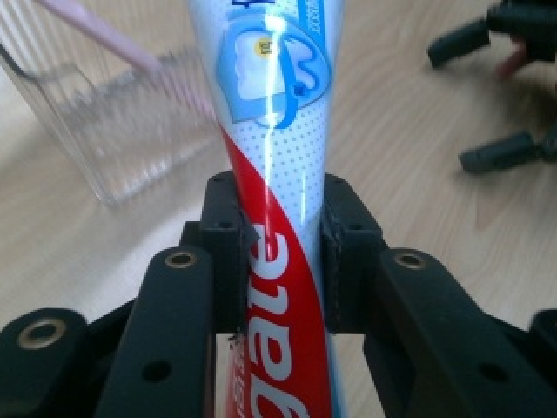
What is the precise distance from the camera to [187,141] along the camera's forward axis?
21.1 centimetres

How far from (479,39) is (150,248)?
0.891ft

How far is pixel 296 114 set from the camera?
0.087m

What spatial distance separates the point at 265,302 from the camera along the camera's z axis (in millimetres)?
88

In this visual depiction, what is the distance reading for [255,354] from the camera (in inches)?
3.51

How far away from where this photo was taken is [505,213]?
0.855ft

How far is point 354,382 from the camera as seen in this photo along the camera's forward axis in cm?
19.5

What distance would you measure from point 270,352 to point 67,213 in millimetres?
166

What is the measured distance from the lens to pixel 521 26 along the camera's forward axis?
262 millimetres

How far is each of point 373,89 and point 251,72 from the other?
22.2 cm

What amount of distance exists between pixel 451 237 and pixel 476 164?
5.0 cm

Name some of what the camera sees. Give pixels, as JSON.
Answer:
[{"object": "clear ribbed cup", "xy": [98, 122]}]

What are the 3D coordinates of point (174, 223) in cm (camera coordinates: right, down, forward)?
(-5.9, 0.8, 21.1)

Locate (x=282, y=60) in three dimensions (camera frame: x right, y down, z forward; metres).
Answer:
(0.001, -0.033, 0.085)

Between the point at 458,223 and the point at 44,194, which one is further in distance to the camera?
the point at 458,223

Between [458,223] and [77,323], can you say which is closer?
[77,323]

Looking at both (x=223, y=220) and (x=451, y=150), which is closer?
(x=223, y=220)

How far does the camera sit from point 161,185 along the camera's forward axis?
0.219 m
